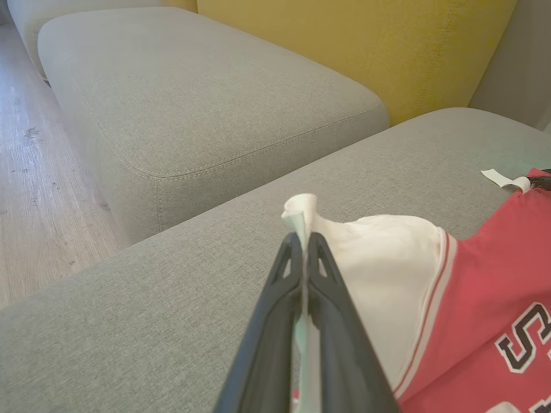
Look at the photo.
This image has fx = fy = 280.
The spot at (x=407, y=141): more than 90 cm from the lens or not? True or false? False
